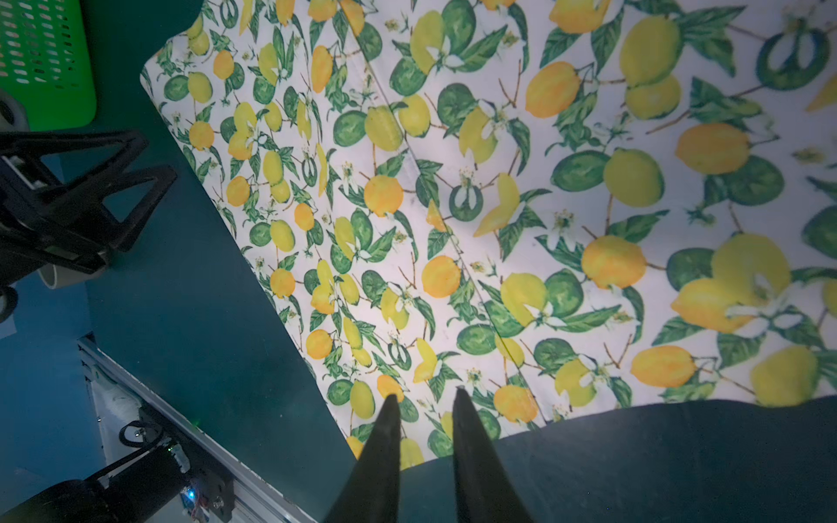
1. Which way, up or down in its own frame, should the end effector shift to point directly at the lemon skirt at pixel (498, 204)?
Shift up.
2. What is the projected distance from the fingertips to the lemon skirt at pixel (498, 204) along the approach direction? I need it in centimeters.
The lemon skirt at pixel (498, 204): 8.8 cm.
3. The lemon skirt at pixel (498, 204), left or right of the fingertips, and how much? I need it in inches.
It comes to 1.7 in to the right.
